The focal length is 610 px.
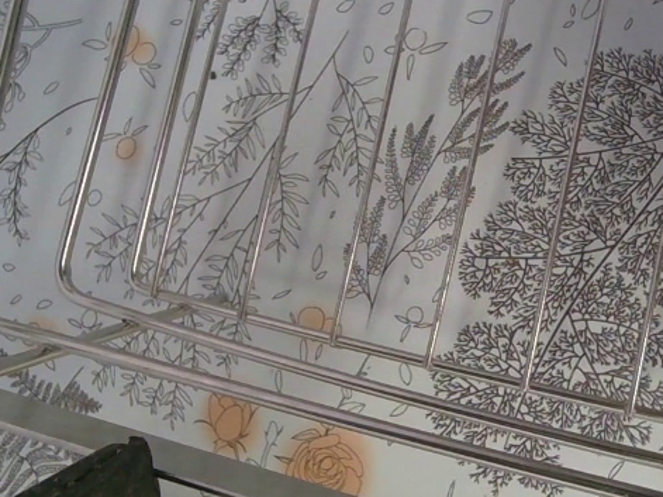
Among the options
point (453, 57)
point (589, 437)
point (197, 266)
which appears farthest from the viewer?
point (197, 266)

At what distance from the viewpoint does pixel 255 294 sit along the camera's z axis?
0.22 meters

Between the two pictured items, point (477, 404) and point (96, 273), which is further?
point (96, 273)

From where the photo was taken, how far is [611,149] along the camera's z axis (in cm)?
19.3

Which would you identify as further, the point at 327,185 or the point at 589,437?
the point at 327,185

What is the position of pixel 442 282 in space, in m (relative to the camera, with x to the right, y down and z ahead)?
(0.038, 0.011, 0.204)

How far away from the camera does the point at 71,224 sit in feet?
0.81

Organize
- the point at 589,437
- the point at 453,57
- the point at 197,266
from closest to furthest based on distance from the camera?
the point at 589,437 < the point at 453,57 < the point at 197,266

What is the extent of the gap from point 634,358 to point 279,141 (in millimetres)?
144

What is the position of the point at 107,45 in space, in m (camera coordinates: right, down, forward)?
(-0.085, -0.078, 0.251)

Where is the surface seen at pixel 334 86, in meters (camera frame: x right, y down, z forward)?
(0.002, -0.058, 0.223)

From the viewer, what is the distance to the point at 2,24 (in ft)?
0.87

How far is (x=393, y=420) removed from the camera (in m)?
0.21

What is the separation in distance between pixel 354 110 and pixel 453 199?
0.159ft

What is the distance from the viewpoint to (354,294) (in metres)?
0.21

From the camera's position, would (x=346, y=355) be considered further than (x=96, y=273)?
No

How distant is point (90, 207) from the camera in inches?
9.68

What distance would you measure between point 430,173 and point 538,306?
0.192ft

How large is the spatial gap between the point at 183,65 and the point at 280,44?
0.126 feet

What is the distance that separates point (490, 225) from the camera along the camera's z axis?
0.663 ft

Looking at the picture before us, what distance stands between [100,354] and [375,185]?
0.12 metres

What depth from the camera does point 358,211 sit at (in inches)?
8.45

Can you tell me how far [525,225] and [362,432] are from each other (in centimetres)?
8.9
